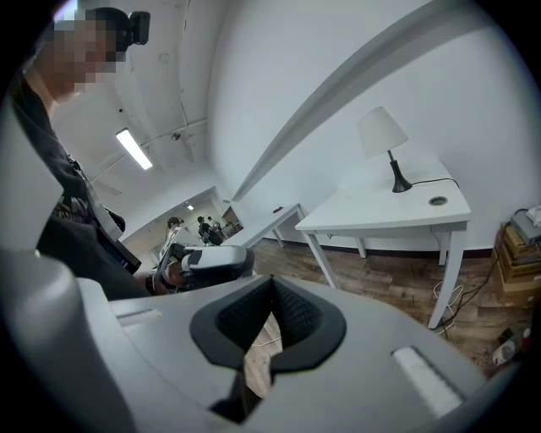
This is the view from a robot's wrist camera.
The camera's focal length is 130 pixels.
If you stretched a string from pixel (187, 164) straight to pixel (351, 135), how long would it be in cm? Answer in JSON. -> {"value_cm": 401}
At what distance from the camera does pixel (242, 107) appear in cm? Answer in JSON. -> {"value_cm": 119}
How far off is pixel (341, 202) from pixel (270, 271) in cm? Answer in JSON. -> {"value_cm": 156}
